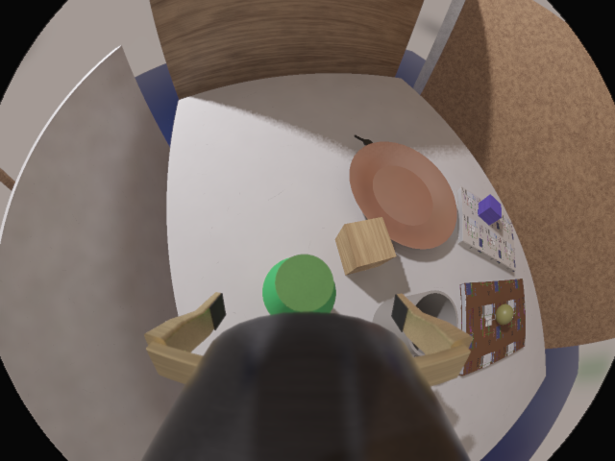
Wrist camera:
Operator: Work out how far the plate at x=404, y=194 is from the camera's viewpoint.
1. 64.6 centimeters
2. 34.2 centimeters
Robot: 2
Operator: Could you estimate how far the bottle at x=299, y=286 is from the camera?
1. 10.1 centimeters
2. 17.1 centimeters
Robot: 1
Operator: Which is nearer to us in this shot, the ball at x=504, y=314 or the cube at x=489, y=209?
1. the ball
2. the cube
Robot: 1
Operator: Can you tell how far the block at x=364, y=245 is from the camera?
1. 24.3 centimeters
2. 46.2 centimeters
3. 12.7 centimeters
Robot: 1
Operator: How far is it from the bottle at x=299, y=286 over to the plate at x=404, y=194?
1. 53.4 centimeters
2. 31.5 centimeters
3. 10.9 centimeters
4. 18.5 centimeters
Robot: 2
Operator: The spot at x=106, y=322 — depth?
1. 16.3 centimeters
2. 7.5 centimeters
Robot: 1
Operator: how much further back is the spot at x=211, y=118 compared to the book at x=486, y=325
1. 14.0 centimeters
2. 7.8 centimeters
3. 25.1 centimeters
4. 4.3 centimeters
Robot: 1
Operator: Tell me the distance from the camera to the key at x=363, y=140.
1. 38.7 centimeters
2. 20.0 centimeters
3. 10.3 centimeters
Robot: 1
